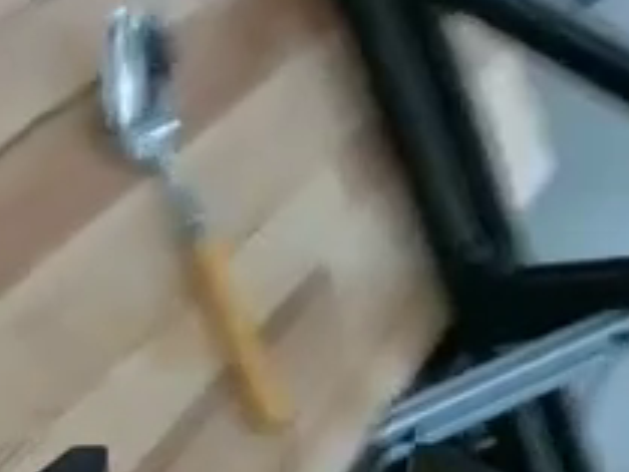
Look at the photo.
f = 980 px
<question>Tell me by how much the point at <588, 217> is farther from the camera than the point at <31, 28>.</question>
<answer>Estimated 273.6 centimeters.</answer>
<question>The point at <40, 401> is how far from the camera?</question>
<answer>Roughly 33.7 centimeters.</answer>
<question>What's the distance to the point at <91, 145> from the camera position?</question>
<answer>Maybe 37.0 centimeters.</answer>
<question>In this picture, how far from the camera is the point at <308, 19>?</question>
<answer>It's about 49.8 centimeters away.</answer>
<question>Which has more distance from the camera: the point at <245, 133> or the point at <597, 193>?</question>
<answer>The point at <597, 193>, by depth.</answer>
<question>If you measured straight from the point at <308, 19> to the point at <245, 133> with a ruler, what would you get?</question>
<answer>They're about 8.3 centimeters apart.</answer>
